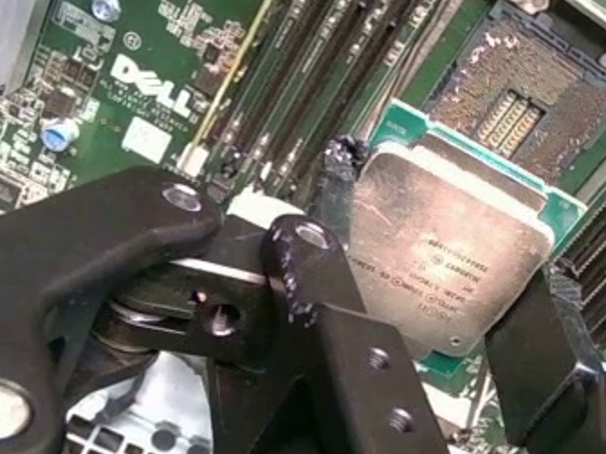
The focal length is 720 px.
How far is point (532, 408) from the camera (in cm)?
13.0
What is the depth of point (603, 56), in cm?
20.9
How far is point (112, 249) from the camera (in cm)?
9.0
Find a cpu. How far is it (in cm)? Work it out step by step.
Location: (448, 227)
Edge pixels: (352, 194), (520, 290)
Size in pixels = sqrt((520 - 352)^2 + (290 - 194)^2) = 193 px
Physical size ≈ 3.8 cm
Distance = focal length * physical size / size in pixels = 720 * 3.8 / 193 = 14.2 cm
